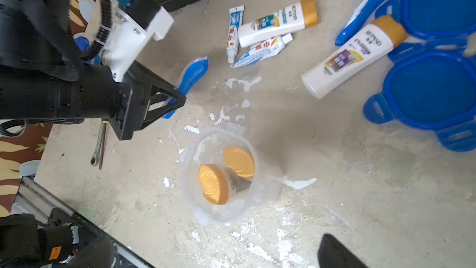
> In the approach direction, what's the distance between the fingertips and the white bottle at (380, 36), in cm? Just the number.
22
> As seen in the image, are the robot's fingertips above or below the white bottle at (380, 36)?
below
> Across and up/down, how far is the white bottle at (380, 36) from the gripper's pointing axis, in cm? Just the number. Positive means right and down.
(20, -5)
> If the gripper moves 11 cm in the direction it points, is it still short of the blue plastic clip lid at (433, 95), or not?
yes
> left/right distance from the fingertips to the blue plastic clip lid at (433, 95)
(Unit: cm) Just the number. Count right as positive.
24
